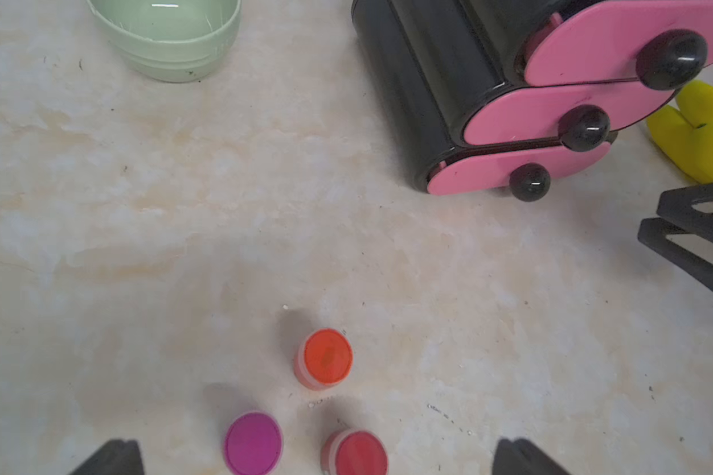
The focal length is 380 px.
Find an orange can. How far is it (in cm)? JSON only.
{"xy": [325, 354], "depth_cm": 22.9}
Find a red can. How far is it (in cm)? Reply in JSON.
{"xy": [352, 456], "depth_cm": 21.0}
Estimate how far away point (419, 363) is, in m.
0.269
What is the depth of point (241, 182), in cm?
29.8
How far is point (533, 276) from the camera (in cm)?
31.6
